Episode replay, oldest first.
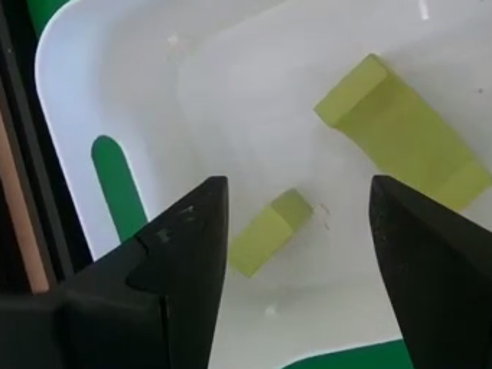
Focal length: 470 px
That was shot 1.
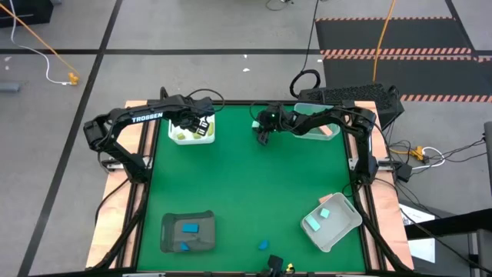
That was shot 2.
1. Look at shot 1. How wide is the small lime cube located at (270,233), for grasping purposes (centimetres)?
1.7 cm.
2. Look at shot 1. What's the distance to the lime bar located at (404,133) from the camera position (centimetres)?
17.3 cm.
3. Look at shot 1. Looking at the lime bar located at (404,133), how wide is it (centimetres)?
2.9 cm.
